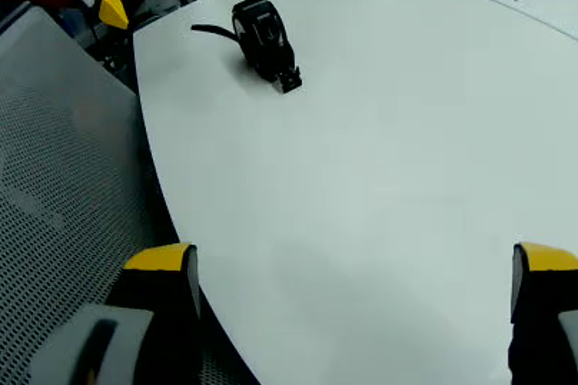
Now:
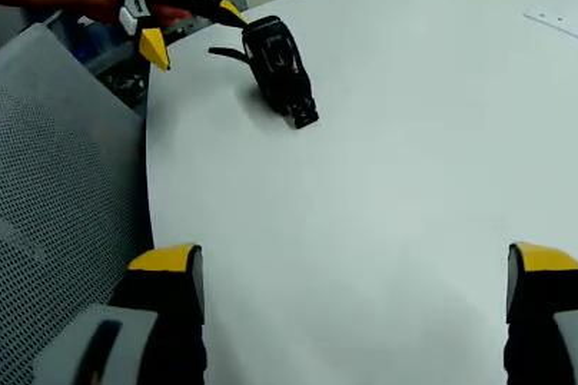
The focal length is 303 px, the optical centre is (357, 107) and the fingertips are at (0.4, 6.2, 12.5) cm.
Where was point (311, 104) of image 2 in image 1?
[295, 71]
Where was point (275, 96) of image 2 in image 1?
[263, 66]
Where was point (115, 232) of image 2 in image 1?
[128, 200]
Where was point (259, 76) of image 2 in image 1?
[247, 49]
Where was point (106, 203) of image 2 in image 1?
[117, 174]
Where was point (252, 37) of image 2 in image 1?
[243, 15]
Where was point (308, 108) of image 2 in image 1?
[293, 74]
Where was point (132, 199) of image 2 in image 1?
[138, 170]
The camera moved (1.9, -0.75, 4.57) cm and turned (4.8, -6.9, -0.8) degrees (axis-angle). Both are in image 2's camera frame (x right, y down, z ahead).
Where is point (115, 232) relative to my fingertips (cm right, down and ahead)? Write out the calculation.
Same point in image 1: (128, 200)
Lens distortion: too large to triangulate
Estimated depth ~ 17.7 cm
Right of the camera ~ -20.4 cm
Down from the camera ~ 10.5 cm
Offset = (right, down, depth) - fingertips = (-20.4, 10.5, 17.7) - (0.4, 6.2, 12.5) = (-20.8, 4.3, 5.2) cm
Is that point where the fingertips would close? no
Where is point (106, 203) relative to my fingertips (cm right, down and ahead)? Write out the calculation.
Same point in image 1: (117, 174)
Lens distortion: too large to triangulate
Estimated depth ~ 18.8 cm
Right of the camera ~ -22.1 cm
Down from the camera ~ 8.5 cm
Offset = (right, down, depth) - fingertips = (-22.1, 8.5, 18.8) - (0.4, 6.2, 12.5) = (-22.5, 2.3, 6.3) cm
Is that point where the fingertips would close? no
